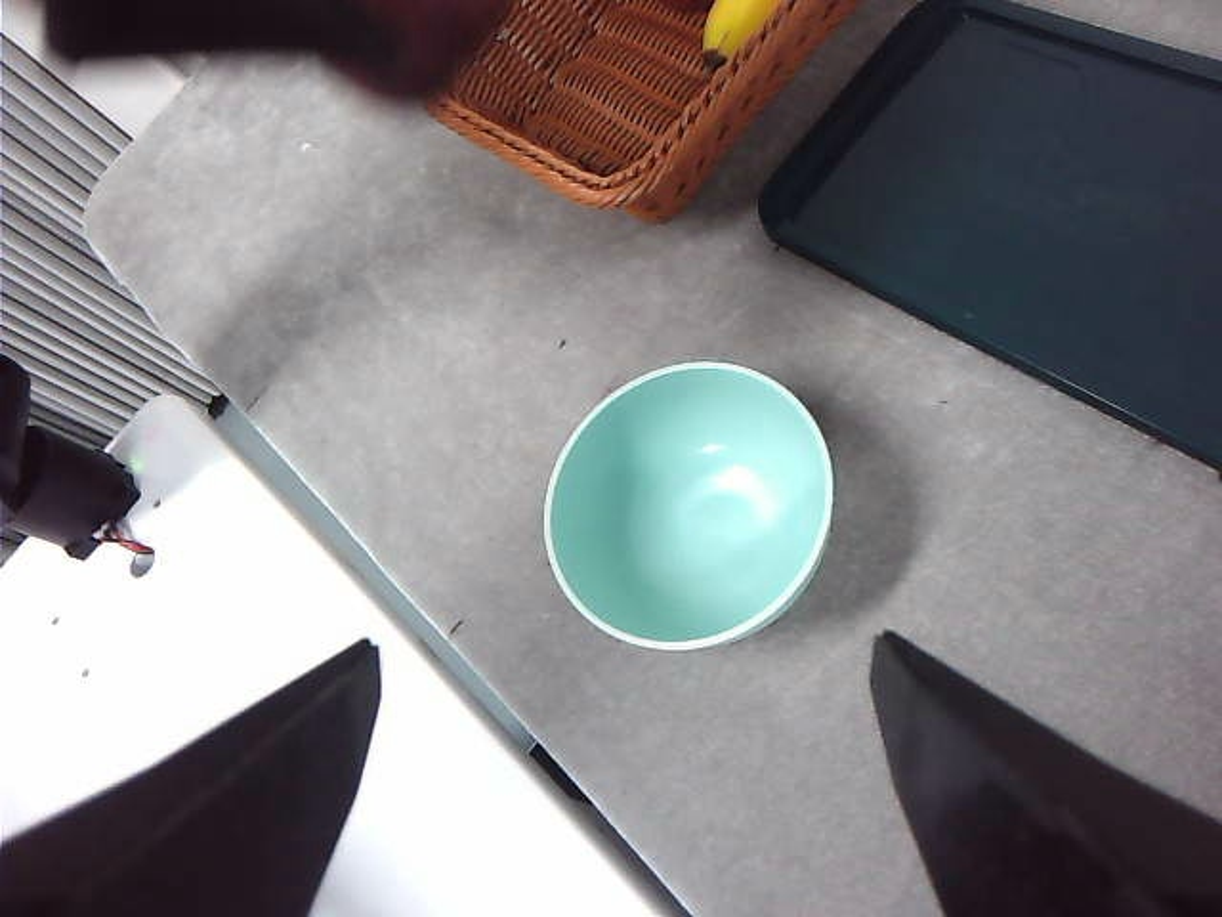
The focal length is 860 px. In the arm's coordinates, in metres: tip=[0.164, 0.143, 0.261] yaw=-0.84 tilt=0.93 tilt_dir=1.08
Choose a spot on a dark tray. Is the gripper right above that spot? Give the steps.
Dark tray: at (1012, 176)
Going straight down, the gripper lands at: (889, 817)
Offset right in the image: about 0.092 m
Offset up in the image: about 0.269 m
Image right, in the arm's axes = (cos(yaw), sin(yaw)) = (cos(-0.84), sin(-0.84)) = (0.667, -0.745)
Image up, in the arm's axes = (-sin(yaw), cos(yaw)) = (0.745, 0.667)
Move = offset right * image right + offset up * image up = 0.092 * (0.667, -0.745) + 0.269 * (0.745, 0.667) = (0.262, 0.111) m
Target = tip + move = (0.164, 0.143) + (0.262, 0.111) = (0.426, 0.254) m
Distance to move = sqrt(0.262^2 + 0.111^2) = 0.285 m
Lined up (within 0.02 m)? 0.285 >= 0.02, so no
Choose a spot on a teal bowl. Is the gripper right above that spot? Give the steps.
Teal bowl: at (690, 491)
Going straight down, the gripper lands at: (889, 817)
Offset right in the image: about -0.068 m
Offset up in the image: about 0.138 m
Image right, in the arm's axes = (cos(yaw), sin(yaw)) = (cos(-0.84), sin(-0.84)) = (0.667, -0.745)
Image up, in the arm's axes = (-sin(yaw), cos(yaw)) = (0.745, 0.667)
Move = offset right * image right + offset up * image up = -0.068 * (0.667, -0.745) + 0.138 * (0.745, 0.667) = (0.057, 0.143) m
Target = tip + move = (0.164, 0.143) + (0.057, 0.143) = (0.221, 0.286) m
Distance to move = sqrt(0.057^2 + 0.143^2) = 0.154 m
Lined up (within 0.02 m)? 0.154 >= 0.02, so no
